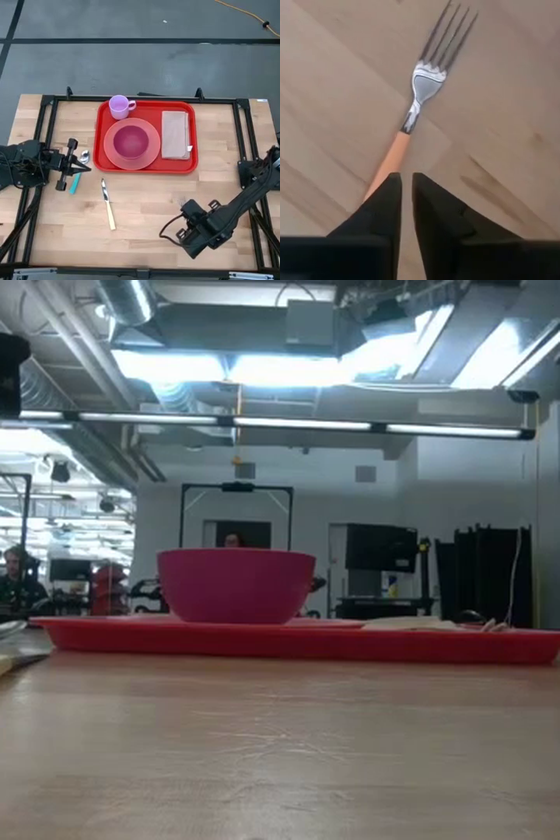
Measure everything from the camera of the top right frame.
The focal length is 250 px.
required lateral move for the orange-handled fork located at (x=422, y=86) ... right
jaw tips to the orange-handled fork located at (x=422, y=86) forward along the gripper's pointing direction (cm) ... 9
